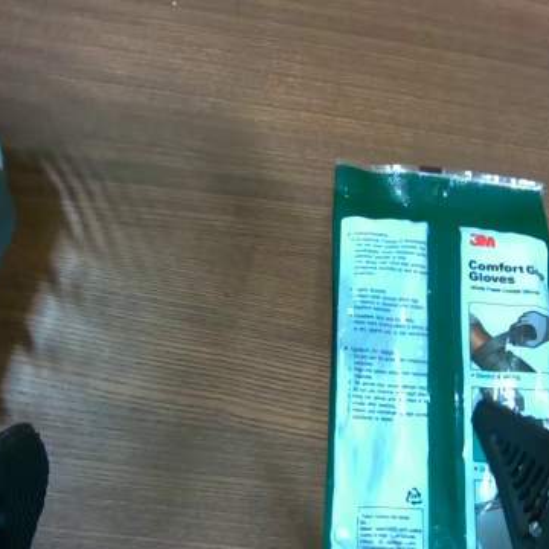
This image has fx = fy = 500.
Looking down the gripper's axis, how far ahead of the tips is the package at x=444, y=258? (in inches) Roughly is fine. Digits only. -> 8
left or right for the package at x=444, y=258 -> right
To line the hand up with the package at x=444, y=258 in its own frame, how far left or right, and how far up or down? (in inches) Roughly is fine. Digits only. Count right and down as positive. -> [3, 2]
